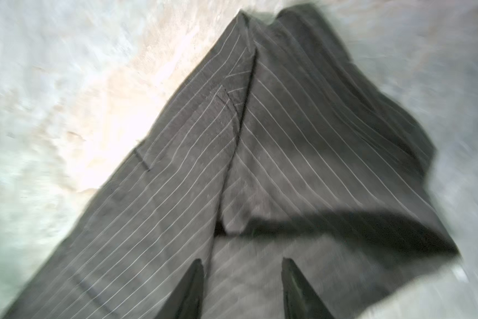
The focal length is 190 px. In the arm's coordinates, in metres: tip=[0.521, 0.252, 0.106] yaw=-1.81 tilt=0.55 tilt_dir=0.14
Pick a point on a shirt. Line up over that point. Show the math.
Shirt: pixel (270, 160)
Where the gripper would land: (259, 222)
Offset right in the picture ≈ 0.011 m
Offset up in the picture ≈ 0.056 m
Picture right, in the arm's axes = (cos(yaw), sin(yaw)) = (cos(-1.81), sin(-1.81)) = (-0.237, -0.972)
Picture up, in the arm's axes = (-sin(yaw), cos(yaw)) = (0.972, -0.237)
Move = offset right × picture right + offset up × picture up = 0.011 × (-0.237, -0.972) + 0.056 × (0.972, -0.237) = (0.052, -0.024) m
New position = tip + move = (0.521, 0.252) + (0.052, -0.024) = (0.573, 0.228) m
Distance to move = √(0.052² + (-0.024)²) = 0.057 m
Lined up already (within 0.02 m)? 0.057 ≥ 0.02, so no
